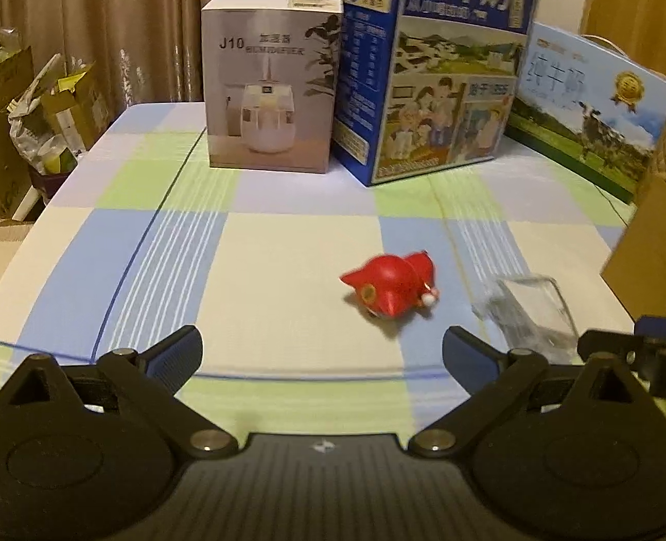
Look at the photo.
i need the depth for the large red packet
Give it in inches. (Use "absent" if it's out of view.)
absent
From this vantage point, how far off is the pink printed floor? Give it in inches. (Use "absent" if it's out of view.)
absent
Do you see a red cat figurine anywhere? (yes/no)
yes
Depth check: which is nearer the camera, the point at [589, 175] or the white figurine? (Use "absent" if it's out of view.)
absent
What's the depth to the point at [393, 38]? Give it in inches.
11.5 inches
